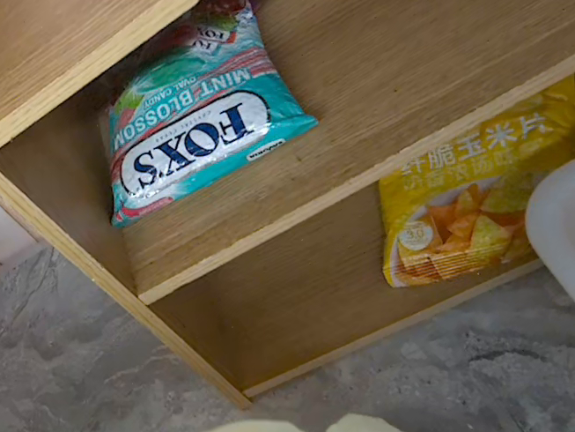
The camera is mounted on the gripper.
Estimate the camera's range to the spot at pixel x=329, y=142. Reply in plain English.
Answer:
About 36.9 centimeters.
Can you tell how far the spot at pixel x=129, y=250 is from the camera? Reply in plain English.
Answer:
About 37.9 centimeters from the camera.
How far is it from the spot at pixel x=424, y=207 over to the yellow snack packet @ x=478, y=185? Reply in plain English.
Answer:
Around 3.4 centimeters.
